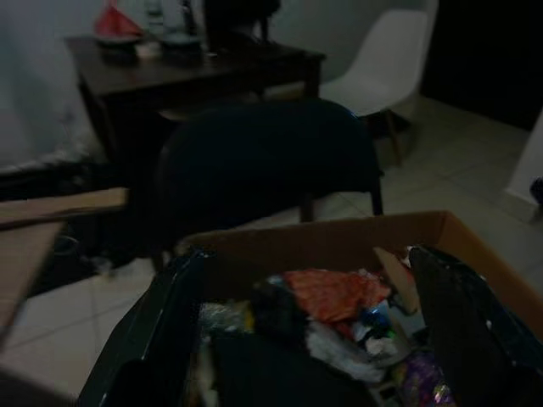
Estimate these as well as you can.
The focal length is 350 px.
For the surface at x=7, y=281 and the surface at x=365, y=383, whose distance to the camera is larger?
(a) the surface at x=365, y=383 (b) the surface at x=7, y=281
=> (a)
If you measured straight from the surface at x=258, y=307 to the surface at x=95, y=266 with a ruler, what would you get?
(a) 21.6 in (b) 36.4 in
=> (b)
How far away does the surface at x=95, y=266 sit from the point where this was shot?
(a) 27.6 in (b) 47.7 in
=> (b)
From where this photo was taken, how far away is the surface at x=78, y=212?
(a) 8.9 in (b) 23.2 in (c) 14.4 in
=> (c)
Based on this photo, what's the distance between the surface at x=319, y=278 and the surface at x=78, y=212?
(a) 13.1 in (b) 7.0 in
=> (a)
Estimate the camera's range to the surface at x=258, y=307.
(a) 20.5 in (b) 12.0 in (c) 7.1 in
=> (a)
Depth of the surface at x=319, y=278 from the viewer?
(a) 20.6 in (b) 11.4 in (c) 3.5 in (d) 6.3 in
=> (a)
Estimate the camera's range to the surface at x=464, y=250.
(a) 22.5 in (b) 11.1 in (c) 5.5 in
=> (a)
